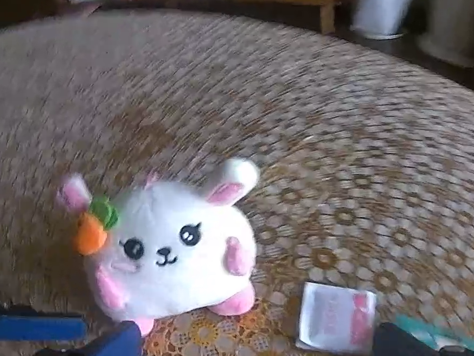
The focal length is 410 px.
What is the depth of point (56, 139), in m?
0.407
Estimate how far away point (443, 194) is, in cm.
34.5
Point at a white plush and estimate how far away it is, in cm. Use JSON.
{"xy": [187, 255], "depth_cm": 22.2}
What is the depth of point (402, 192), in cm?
34.8
